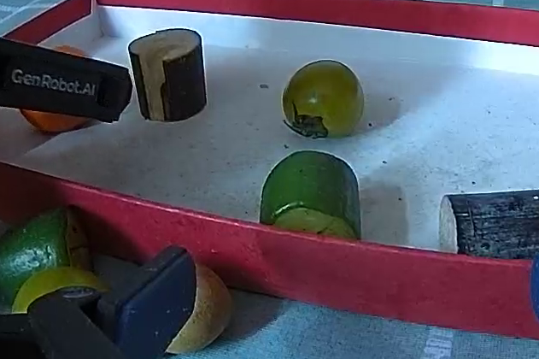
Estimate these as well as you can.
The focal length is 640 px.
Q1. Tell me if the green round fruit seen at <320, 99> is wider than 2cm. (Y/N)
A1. Y

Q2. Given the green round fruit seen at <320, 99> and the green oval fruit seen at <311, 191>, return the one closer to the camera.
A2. the green oval fruit

